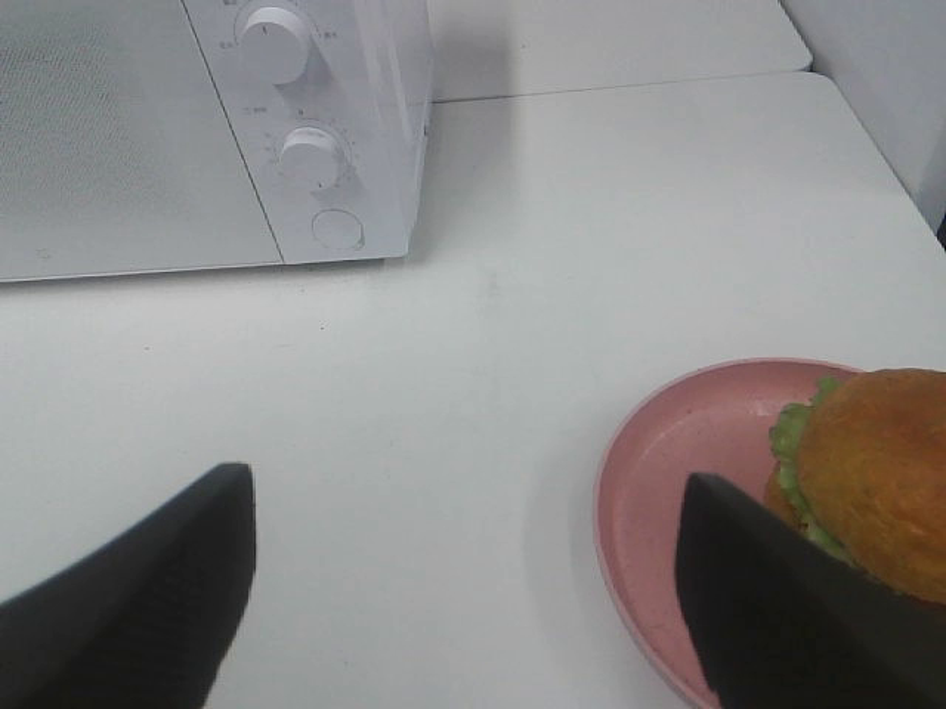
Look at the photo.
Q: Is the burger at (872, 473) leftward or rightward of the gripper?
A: Right, that's it.
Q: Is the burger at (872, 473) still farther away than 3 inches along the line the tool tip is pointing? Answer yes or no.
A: yes
